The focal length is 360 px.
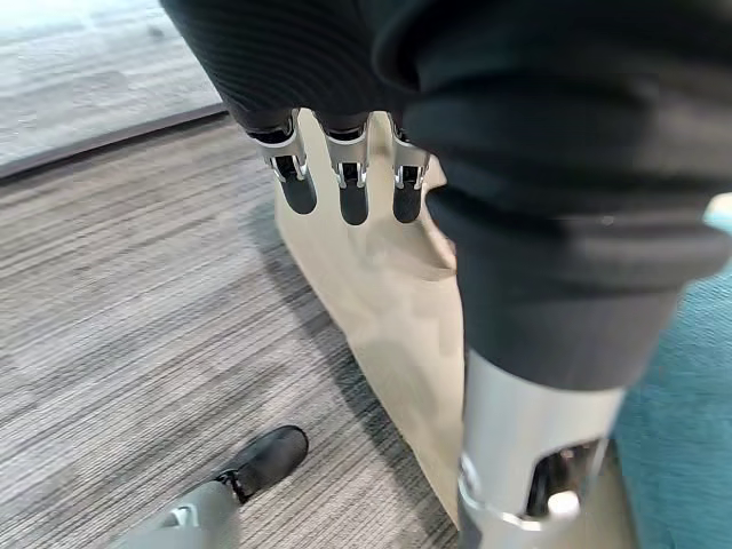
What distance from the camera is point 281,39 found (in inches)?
2.59

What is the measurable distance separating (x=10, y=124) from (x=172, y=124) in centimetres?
23.7

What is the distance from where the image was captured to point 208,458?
51.1cm

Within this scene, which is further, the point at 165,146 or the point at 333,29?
the point at 165,146

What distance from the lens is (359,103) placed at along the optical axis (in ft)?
0.27

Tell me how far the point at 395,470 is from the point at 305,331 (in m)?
0.27

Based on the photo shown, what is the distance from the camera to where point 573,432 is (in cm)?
6.6

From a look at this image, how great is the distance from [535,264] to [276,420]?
21.99 inches

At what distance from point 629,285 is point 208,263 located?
622 mm

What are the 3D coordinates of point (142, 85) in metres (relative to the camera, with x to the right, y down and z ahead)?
(-0.427, -0.387, 0.661)

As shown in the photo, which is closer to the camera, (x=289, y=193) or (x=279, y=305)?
(x=289, y=193)

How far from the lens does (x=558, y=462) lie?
0.224 feet

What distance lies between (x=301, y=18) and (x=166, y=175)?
0.68 meters

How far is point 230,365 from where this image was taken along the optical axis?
55.1cm

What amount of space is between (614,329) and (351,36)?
0.07m

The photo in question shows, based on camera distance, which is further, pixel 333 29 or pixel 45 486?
pixel 45 486

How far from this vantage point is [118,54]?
66.2cm

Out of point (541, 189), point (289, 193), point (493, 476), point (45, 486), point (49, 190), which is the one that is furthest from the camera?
point (49, 190)

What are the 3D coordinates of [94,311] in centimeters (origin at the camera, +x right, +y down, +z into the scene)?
(-40.8, 2.4, 52.4)

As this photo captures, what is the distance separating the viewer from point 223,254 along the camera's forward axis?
601mm

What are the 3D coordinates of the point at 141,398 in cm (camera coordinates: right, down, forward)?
(-32.9, 14.7, 50.8)

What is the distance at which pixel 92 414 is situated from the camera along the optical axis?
487 millimetres

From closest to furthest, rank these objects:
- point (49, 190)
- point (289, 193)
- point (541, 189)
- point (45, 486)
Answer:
point (541, 189) < point (289, 193) < point (45, 486) < point (49, 190)
